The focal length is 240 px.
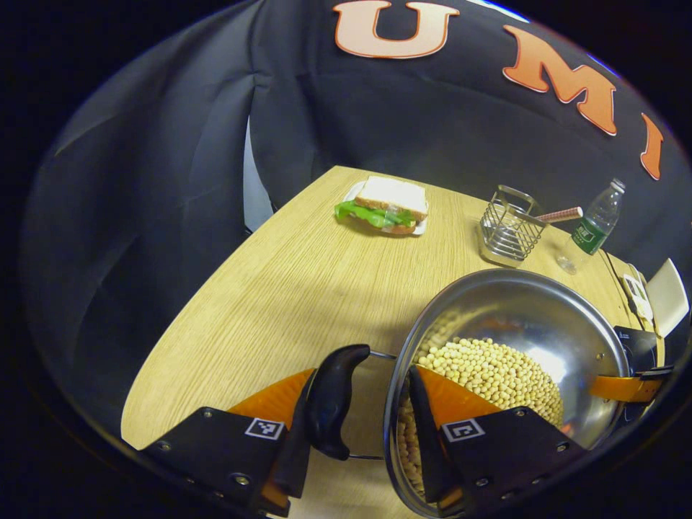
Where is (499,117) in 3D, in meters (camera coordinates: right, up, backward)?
(0.329, 0.359, -0.327)

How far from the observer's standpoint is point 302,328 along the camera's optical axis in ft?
0.712

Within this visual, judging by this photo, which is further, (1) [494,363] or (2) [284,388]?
(1) [494,363]

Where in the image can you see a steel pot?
(528, 310)

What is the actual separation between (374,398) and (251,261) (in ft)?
0.760

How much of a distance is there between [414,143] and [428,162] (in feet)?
0.217

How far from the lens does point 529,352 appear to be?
16.7 cm

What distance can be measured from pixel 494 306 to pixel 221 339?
271mm

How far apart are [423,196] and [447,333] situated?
252mm

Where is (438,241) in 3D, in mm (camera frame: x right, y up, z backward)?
(140, 31, -329)

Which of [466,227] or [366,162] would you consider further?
[366,162]

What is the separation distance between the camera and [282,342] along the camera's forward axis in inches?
8.04

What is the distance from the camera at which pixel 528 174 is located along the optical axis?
1.271 ft

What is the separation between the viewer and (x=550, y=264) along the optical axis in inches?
11.50

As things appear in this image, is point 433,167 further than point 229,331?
Yes

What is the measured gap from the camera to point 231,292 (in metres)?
0.245

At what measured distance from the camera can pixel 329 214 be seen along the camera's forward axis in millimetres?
374

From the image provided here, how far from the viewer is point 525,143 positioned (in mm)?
336
